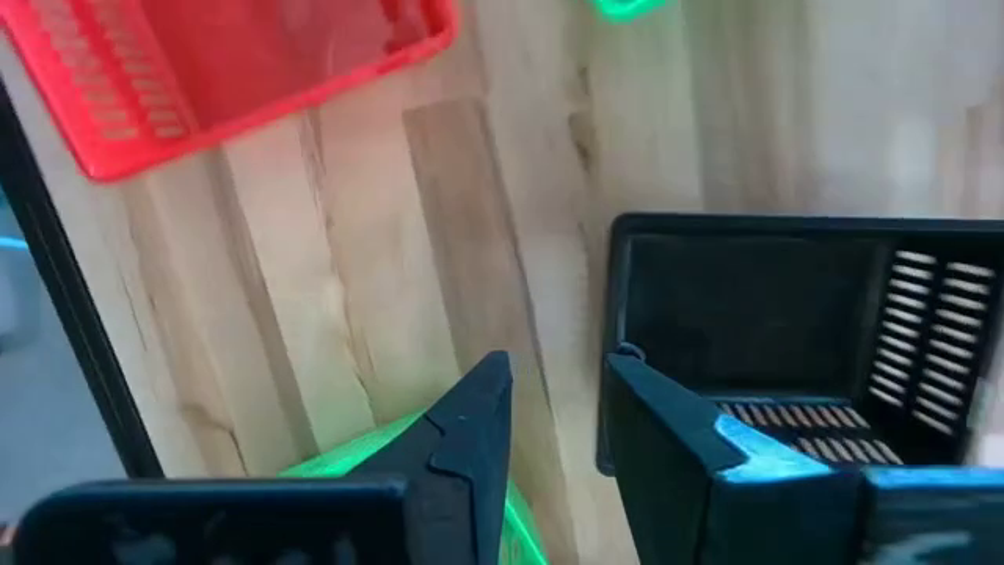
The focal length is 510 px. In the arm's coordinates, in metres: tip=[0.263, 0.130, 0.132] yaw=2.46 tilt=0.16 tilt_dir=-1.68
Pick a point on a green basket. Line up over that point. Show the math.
Green basket: pixel (339, 457)
Going straight down, the gripper lands at: (558, 257)
Gap right in the image ≈ -0.116 m
Gap up in the image ≈ -0.109 m
Image right, in the arm's axes = (cos(yaw), sin(yaw)) = (cos(2.46), sin(2.46)) = (-0.777, 0.630)
Image up, in the arm's axes = (-sin(yaw), cos(yaw)) = (-0.630, -0.777)
Move = gap right × image right + gap up × image up = -0.116 × (-0.777, 0.630) + (-0.109) × (-0.630, -0.777) = (0.159, 0.012) m
Goal = tip + move = (0.263, 0.130) + (0.159, 0.012) = (0.422, 0.142) m
Distance to move = √(0.159² + 0.012²) = 0.159 m
Lined up before the move (within 0.02 m)? 0.159 ≥ 0.02, so no
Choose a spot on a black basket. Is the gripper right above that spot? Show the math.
Black basket: pixel (818, 319)
Going straight down, the gripper lands at: (558, 257)
Gap right in the image ≈ 0.130 m
Gap up in the image ≈ -0.030 m
Image right, in the arm's axes = (cos(yaw), sin(yaw)) = (cos(2.46), sin(2.46)) = (-0.777, 0.630)
Image up, in the arm's axes = (-sin(yaw), cos(yaw)) = (-0.630, -0.777)
Move = gap right × image right + gap up × image up = 0.130 × (-0.777, 0.630) + (-0.030) × (-0.630, -0.777) = (-0.082, 0.105) m
Goal = tip + move = (0.263, 0.130) + (-0.082, 0.105) = (0.181, 0.235) m
Distance to move = √((-0.082)² + 0.105²) = 0.133 m
Lined up (within 0.02 m)? 0.133 ≥ 0.02, so no
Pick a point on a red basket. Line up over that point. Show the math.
Red basket: pixel (165, 72)
Going straight down, the gripper lands at: (558, 257)
Gap right in the image ≈ -0.179 m
Gap up in the image ≈ 0.086 m
Image right, in the arm's axes = (cos(yaw), sin(yaw)) = (cos(2.46), sin(2.46)) = (-0.777, 0.630)
Image up, in the arm's axes = (-sin(yaw), cos(yaw)) = (-0.630, -0.777)
Move = gap right × image right + gap up × image up = -0.179 × (-0.777, 0.630) + 0.086 × (-0.630, -0.777) = (0.085, -0.180) m
Goal = tip + move = (0.263, 0.130) + (0.085, -0.180) = (0.348, -0.050) m
Distance to move = √(0.085² + (-0.180)²) = 0.199 m
Lined up before the move (within 0.02 m)? 0.199 ≥ 0.02, so no
